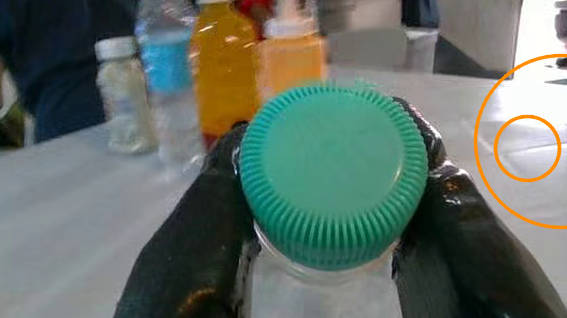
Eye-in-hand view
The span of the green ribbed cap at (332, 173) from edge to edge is 3.1 cm.
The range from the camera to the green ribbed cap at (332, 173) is 7.1 cm.
